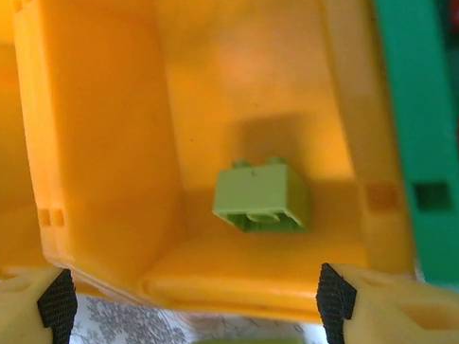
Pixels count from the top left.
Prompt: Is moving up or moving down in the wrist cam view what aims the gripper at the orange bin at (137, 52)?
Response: up

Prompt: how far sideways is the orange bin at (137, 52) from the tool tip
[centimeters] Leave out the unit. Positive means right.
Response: -2.8

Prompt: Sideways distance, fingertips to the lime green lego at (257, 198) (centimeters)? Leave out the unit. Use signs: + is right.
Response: 2.5

